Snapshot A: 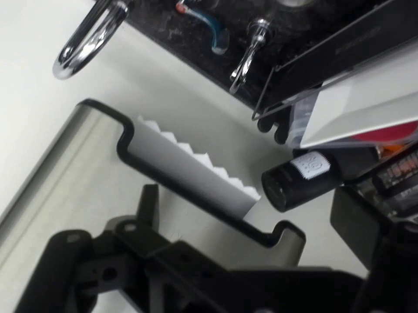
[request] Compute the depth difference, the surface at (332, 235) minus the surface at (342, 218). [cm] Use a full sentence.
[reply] Subtracting the depth of the surface at (342, 218) from that of the surface at (332, 235) gives 50.8 centimetres.
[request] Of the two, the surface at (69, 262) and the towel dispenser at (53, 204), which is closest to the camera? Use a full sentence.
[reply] For the surface at (69, 262) versus the towel dispenser at (53, 204), closer to the camera is the surface at (69, 262).
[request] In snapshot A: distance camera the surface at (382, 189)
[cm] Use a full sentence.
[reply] The estimated depth of the surface at (382, 189) from the camera is 47.7 centimetres.
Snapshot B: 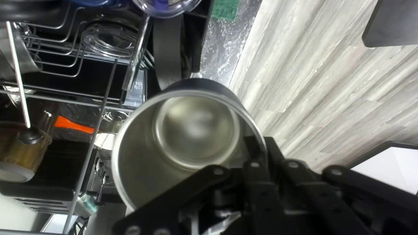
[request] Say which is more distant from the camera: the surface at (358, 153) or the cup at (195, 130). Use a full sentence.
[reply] Of the surface at (358, 153) and the cup at (195, 130), the more distant from the viewpoint is the surface at (358, 153).
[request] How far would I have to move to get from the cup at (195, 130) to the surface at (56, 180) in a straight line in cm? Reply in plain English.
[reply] Straight-line distance, the cup at (195, 130) to the surface at (56, 180): 75.4 centimetres.
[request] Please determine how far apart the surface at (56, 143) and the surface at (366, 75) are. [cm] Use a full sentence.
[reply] The distance from the surface at (56, 143) to the surface at (366, 75) is 183.8 centimetres.
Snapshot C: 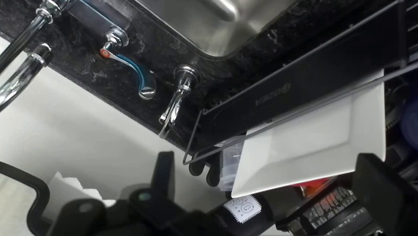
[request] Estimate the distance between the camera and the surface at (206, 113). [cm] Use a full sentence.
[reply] The surface at (206, 113) has a depth from the camera of 58.8 centimetres.
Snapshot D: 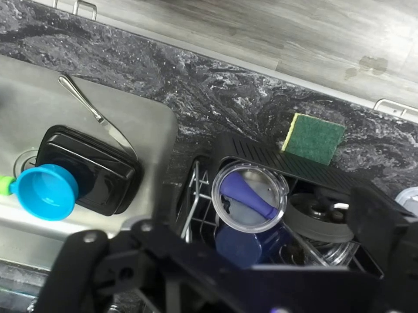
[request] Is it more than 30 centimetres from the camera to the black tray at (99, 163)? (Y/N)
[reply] Y
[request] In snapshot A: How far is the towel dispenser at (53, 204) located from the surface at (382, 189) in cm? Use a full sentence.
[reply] Taking depth into account, the towel dispenser at (53, 204) and the surface at (382, 189) are 43.8 centimetres apart.
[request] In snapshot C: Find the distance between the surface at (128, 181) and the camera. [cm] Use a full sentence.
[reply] The estimated depth of the surface at (128, 181) from the camera is 57.5 centimetres.
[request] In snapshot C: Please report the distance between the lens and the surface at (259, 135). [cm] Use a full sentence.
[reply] The surface at (259, 135) lies at roughly 42.7 centimetres from the camera.
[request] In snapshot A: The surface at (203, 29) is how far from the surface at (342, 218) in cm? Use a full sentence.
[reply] The actual distance between the surface at (342, 218) and the surface at (203, 29) is close to 51.8 centimetres.
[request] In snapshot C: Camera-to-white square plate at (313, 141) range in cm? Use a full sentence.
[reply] The distance from the camera to the white square plate at (313, 141) is 34.4 centimetres.
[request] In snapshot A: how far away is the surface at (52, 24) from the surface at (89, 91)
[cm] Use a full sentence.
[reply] Taking depth into account, the surface at (89, 91) and the surface at (52, 24) are 13.4 centimetres apart.
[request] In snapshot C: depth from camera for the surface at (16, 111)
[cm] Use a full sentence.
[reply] The surface at (16, 111) lies at roughly 52.7 centimetres from the camera.
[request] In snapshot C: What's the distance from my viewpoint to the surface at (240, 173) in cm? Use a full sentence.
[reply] Relative to the camera, the surface at (240, 173) sits at a depth of 40.7 centimetres.
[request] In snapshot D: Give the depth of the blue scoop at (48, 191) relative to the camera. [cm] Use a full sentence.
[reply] The camera depth at the blue scoop at (48, 191) is 64.0 centimetres.
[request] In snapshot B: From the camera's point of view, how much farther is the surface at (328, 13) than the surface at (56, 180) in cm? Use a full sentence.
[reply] Subtracting the depth of the surface at (56, 180) from that of the surface at (328, 13) gives 58.2 centimetres.
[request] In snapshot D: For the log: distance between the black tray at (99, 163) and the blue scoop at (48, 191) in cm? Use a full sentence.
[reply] Measured point to point, the black tray at (99, 163) and the blue scoop at (48, 191) are 12.1 centimetres apart.
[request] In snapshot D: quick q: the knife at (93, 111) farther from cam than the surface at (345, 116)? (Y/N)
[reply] Y
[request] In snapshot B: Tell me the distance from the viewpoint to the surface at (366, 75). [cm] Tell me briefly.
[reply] The depth of the surface at (366, 75) is 174.6 centimetres.
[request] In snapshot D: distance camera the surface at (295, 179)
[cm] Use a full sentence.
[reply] The camera sees the surface at (295, 179) at a depth of 38.5 centimetres.
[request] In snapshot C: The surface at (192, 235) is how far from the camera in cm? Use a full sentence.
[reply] From where the picture was taken, the surface at (192, 235) is about 8.7 centimetres away.
